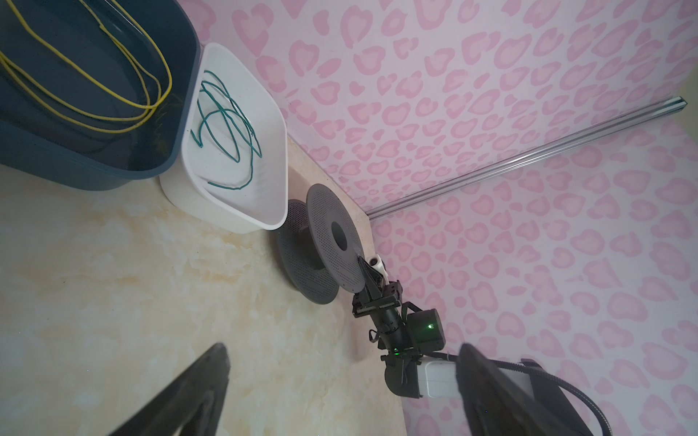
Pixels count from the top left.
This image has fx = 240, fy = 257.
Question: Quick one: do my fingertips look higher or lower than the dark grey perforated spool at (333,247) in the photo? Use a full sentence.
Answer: The fingertips are lower in the photo.

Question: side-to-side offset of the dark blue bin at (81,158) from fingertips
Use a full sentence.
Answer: The TCP must translate sideways to align with the dark blue bin at (81,158), by 17.7 centimeters to the left.

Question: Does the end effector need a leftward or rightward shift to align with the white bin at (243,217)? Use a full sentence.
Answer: The white bin at (243,217) is positioned to the gripper's left.

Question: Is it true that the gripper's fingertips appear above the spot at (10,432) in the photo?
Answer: Yes.

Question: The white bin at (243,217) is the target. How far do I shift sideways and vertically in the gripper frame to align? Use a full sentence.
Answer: In the gripper's own frame, pointing the fingers straight at the white bin at (243,217) calls for a shift of 11.0 centimeters to the left and 4.1 centimeters down.

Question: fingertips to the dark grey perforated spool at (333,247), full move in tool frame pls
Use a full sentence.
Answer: The hand-frame displacement from the fingertips to the dark grey perforated spool at (333,247) is 0.7 centimeters to the left, 14.1 centimeters down and 29.0 centimeters forward.

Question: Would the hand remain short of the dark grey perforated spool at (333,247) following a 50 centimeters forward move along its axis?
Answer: no

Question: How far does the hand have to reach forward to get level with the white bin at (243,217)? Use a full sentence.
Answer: Projected onto the approach axis, the distance from the fingertips to the white bin at (243,217) comes to 19.9 centimeters.

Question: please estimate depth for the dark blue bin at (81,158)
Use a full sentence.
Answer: The dark blue bin at (81,158) appears at a camera distance of 16.9 centimeters.

